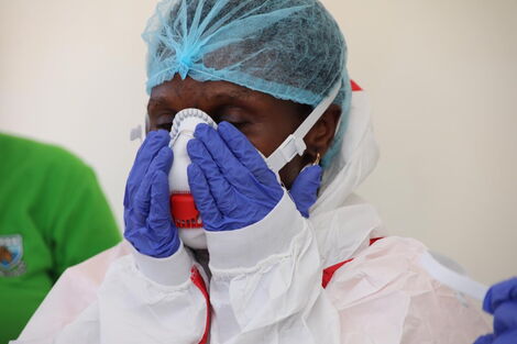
From the image, estimate how long the white n95 respirator mask really is.
Options: 133 millimetres | 64 millimetres | 92 millimetres
133 millimetres
How far from the camera would you say the blue nitrile glove at [151, 199] is?
Options: 869 millimetres | 551 millimetres | 1370 millimetres
869 millimetres
If I'm looking through this camera, how far away is the white n95 respirator mask?
Options: 1413 millimetres | 876 millimetres
876 millimetres
